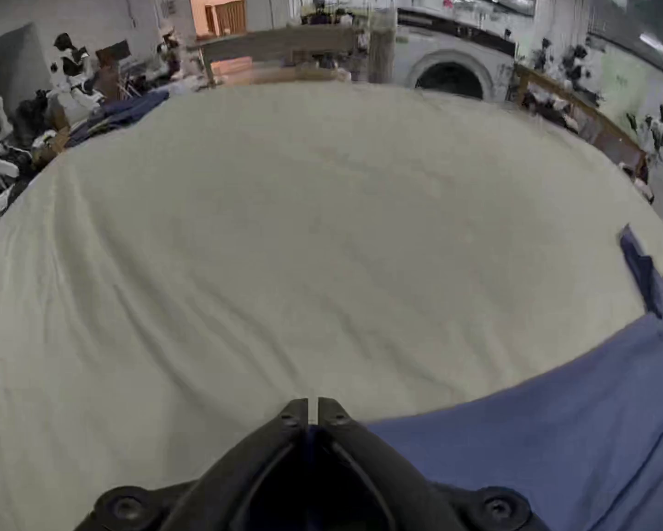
Question: depth of the point at <488, 148>
Answer in a sentence.
Answer: The point at <488, 148> sits about 37.0 centimeters away.

Question: Depth check: which is nearer the camera, the point at <213, 241> or the point at <392, 319>? Answer in a sentence.
Answer: The point at <392, 319> is in front.

Question: Which one is farther, camera-wise: the point at <337, 197> or the point at <181, 436>? Answer in a sentence.
Answer: That would be the point at <337, 197>.

Question: What's the depth to the point at <140, 481>? Tell me briefly.
Answer: 8.7 centimeters from the camera.

